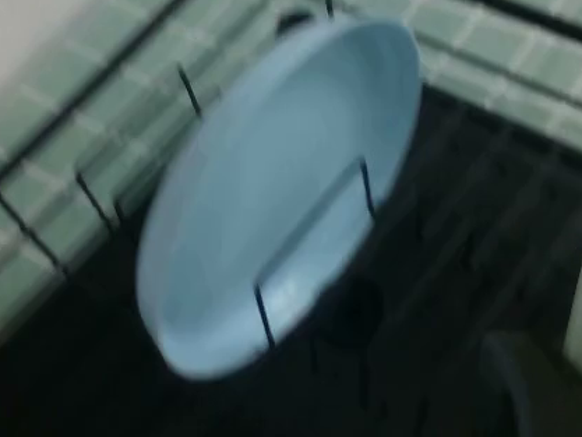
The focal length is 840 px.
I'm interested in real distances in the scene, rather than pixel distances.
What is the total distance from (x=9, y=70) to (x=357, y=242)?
0.276 meters

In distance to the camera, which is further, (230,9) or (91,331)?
(230,9)

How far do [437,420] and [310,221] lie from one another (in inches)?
4.51

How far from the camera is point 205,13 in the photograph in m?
0.576

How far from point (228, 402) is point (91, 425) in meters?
0.073

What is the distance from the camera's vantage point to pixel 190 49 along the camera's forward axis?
562 millimetres

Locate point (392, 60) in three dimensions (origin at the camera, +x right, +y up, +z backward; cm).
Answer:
(4.6, 7.1, -38.4)

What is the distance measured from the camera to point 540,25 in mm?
405

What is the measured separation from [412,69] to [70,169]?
241mm

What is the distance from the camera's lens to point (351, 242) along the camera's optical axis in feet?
1.484

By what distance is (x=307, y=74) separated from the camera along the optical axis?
1.165 ft

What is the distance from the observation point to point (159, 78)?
0.554 m

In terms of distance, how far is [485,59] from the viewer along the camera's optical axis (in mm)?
515

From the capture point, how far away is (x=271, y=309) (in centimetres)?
42.2

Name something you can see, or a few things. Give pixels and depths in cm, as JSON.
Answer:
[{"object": "light blue plate", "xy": [274, 198], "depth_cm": 38.8}]

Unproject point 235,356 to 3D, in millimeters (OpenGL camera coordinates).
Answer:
(-27, -66, -401)

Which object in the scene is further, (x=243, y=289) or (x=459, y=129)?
(x=459, y=129)
